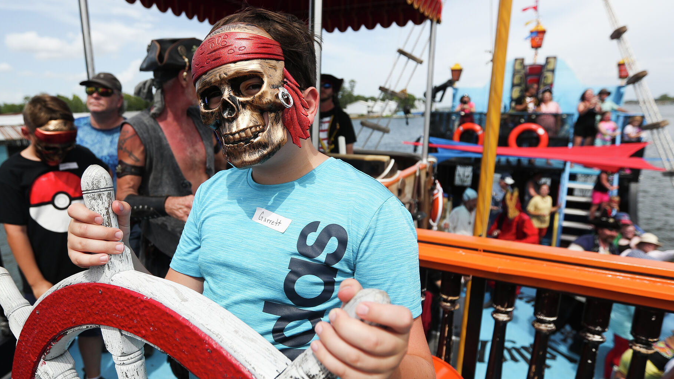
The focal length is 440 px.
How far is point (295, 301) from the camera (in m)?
0.925
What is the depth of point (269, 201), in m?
0.962
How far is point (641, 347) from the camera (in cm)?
128.2
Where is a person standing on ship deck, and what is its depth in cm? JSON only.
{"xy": [165, 165], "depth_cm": 178.3}
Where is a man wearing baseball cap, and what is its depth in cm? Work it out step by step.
Location: (102, 117)
Edges: (103, 72), (111, 174)
Size in the image = √((111 − 103)² + (174 − 72)²) = 102 px
Real size ≈ 63.4 cm
Depth = focal length × real size ÷ size in the image = 440 × 63.4 ÷ 102 = 273.5 cm
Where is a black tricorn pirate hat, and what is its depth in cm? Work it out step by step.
Location: (170, 54)
Edges: (140, 65), (200, 43)
Size in the image = √((200 − 140)² + (65 − 43)²) = 64 px
Real size ≈ 26.2 cm
Depth = focal length × real size ÷ size in the image = 440 × 26.2 ÷ 64 = 180.1 cm
